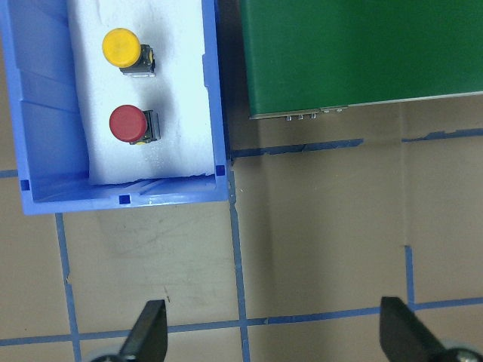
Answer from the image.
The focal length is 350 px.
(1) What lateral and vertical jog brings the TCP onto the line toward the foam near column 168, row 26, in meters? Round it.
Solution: 0.11 to the left and 0.22 up
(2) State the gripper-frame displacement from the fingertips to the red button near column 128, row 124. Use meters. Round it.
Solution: 0.13 to the left, 0.09 up and 0.21 forward
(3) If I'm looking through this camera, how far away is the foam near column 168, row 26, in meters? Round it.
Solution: 0.43
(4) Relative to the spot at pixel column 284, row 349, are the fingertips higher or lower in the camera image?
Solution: higher
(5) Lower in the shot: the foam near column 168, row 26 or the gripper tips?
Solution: the gripper tips
